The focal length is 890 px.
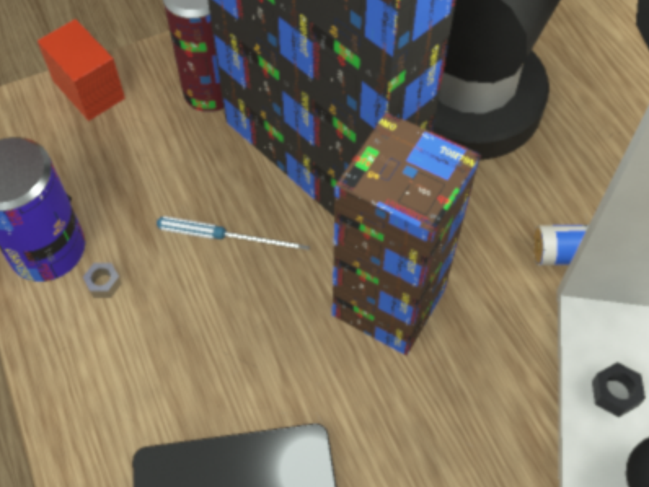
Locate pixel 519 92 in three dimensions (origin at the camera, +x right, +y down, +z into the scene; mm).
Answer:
(173, -135, 791)

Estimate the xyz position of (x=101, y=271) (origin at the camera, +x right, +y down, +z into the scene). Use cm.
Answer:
(-18.5, 2.3, 73.2)

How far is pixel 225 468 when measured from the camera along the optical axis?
65.3cm

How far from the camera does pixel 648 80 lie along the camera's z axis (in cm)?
84.2

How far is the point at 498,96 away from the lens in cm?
76.6

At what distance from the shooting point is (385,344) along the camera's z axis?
708 mm

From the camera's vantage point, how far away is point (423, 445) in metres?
0.671

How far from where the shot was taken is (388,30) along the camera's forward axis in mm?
521

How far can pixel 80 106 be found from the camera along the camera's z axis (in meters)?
0.806

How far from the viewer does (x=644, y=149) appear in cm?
54.2

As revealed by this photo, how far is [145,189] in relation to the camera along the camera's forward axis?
0.780m
